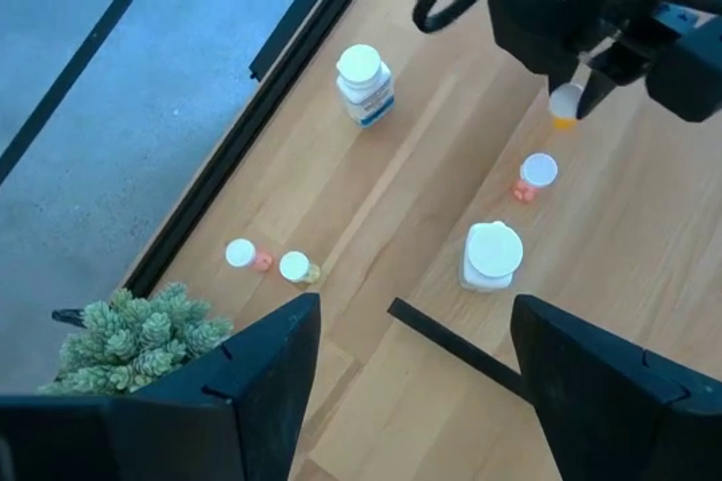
To lose sight of the plant as quickly as possible by panning, which way should the camera go, left or right?
right
If this photo were flipped top-to-bottom, would the white cap at [496, 249] appear to the left or right of the small white-capped bottle at [365, 80]?
right
Which one, the white cap at [496, 249] or the plant, is not the rightmost of the two?
the plant
With y measured downward from the top of the image, whose center has the lower y number, the plant or the white cap at [496, 249]?
the white cap
